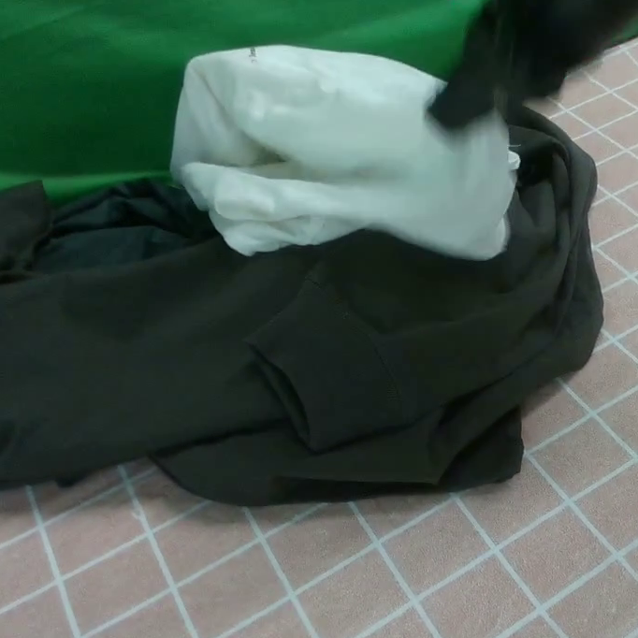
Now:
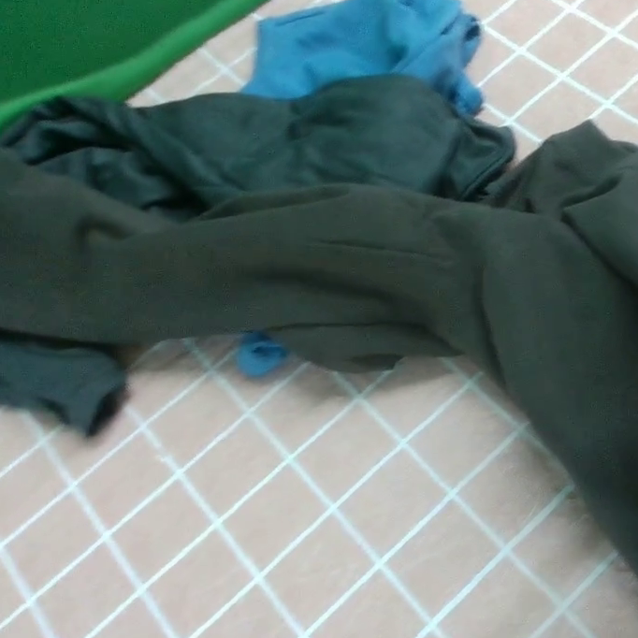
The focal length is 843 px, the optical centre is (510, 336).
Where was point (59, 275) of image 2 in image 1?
[93, 324]
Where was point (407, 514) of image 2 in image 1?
[367, 612]
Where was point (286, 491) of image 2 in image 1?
[252, 568]
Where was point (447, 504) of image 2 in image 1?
[409, 609]
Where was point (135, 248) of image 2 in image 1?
[171, 312]
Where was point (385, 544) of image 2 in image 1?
out of view
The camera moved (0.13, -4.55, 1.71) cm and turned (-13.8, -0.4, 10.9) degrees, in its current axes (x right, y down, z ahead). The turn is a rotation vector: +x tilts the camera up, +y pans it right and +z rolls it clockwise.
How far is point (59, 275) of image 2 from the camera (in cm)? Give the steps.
In image 1: (93, 324)
Lens distortion: small
Without the rotation = (93, 324) rotated by (13.8, 0.4, -10.9) degrees = (77, 199)
Disparity in y = 199 - 275 = -76 px
Pixels from centre = 199 - 336 = -137 px
Depth = (focal length * move down - pixels from centre * move ahead) / disparity = (843 * (-4.55) - (-137) * 1.71) / (-76) = (-3835.65 - (-234.27)) / (-76) = -3601.38 / (-76) = 47.4 cm
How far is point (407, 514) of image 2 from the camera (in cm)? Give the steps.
In image 1: (367, 612)
Lens distortion: small
Without the rotation = (367, 612) rotated by (13.8, 0.4, -10.9) degrees = (413, 421)
Disparity in y = 421 - 514 = -93 px
Pixels from centre = 421 - 336 = 85 px
Depth = (focal length * move down - pixels from centre * move ahead) / disparity = (843 * (-4.55) - 85 * 1.71) / (-93) = (-3835.65 - 145.35) / (-93) = -3981 / (-93) = 42.8 cm
